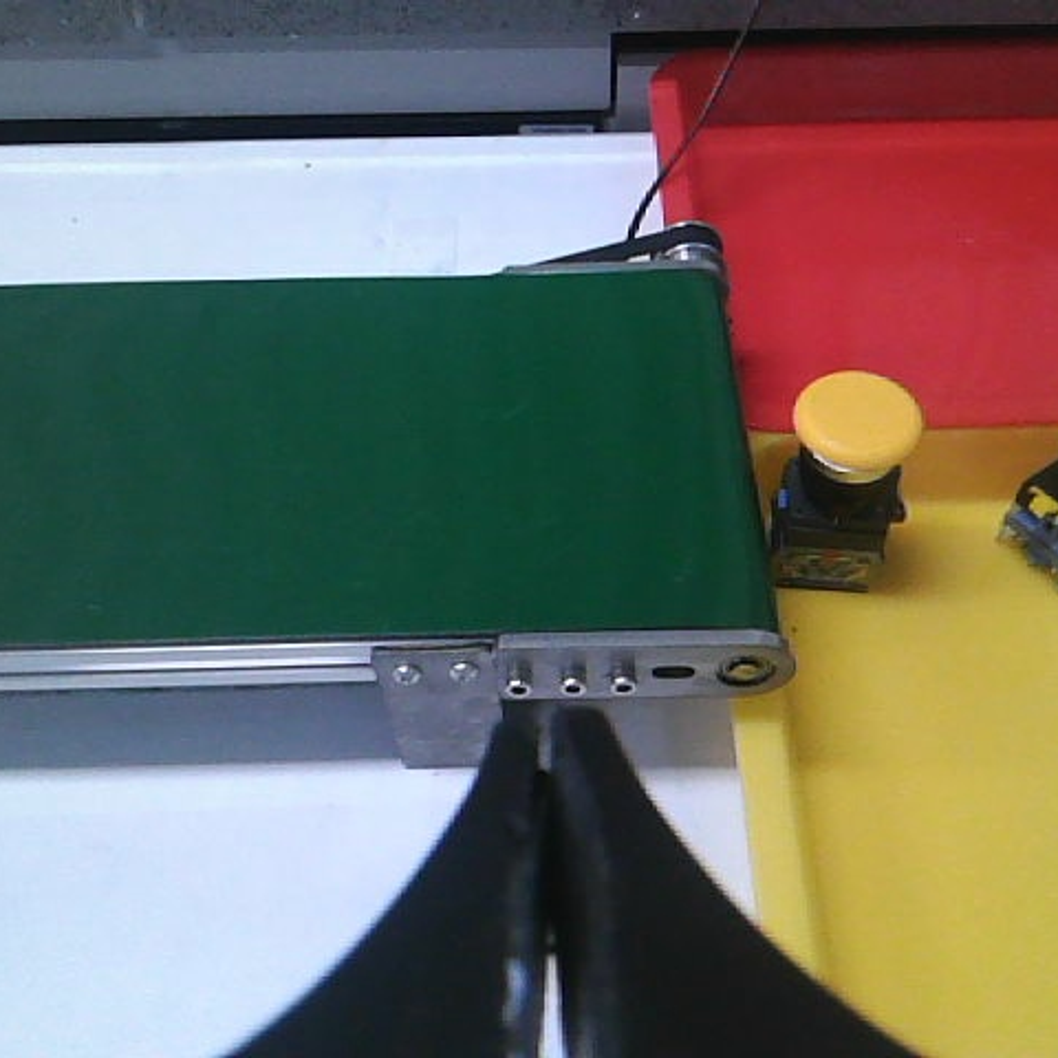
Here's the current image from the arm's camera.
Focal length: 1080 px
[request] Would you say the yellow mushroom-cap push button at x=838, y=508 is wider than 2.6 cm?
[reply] yes
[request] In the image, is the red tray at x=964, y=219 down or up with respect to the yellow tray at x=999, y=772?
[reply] up
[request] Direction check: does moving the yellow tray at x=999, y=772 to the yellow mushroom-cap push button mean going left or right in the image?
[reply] left
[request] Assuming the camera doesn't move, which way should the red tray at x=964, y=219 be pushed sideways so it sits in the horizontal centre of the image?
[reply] left
